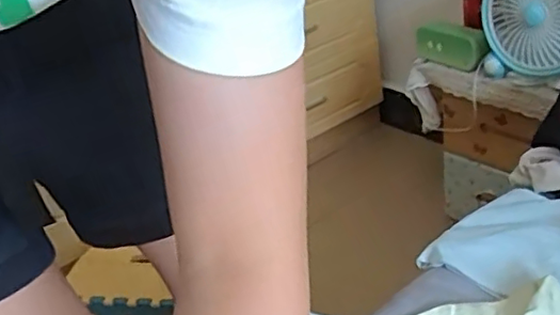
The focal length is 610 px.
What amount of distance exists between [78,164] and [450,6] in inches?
42.82

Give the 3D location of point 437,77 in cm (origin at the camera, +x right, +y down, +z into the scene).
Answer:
(31.5, -15.6, 118.7)

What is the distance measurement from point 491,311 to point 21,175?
42.3 centimetres

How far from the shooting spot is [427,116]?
1272 millimetres

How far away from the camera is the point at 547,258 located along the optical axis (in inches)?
24.13

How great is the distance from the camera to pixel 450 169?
135.9 centimetres

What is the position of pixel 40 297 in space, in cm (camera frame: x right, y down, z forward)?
(-19.0, 11.6, 52.3)

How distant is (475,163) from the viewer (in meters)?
1.270

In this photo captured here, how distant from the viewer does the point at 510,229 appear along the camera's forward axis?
0.682m

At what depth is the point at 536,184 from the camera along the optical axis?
74.6cm

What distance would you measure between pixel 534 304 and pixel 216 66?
1.440 feet

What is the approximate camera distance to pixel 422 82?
123.0cm

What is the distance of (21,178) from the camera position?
0.473 meters

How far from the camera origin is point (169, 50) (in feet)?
0.786

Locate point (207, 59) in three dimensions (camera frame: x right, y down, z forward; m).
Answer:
(-0.024, -0.035, 0.237)

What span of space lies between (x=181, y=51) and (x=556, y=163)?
2.036 feet

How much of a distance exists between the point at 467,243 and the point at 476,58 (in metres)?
0.537

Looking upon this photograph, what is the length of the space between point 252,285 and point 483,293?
1.385 feet
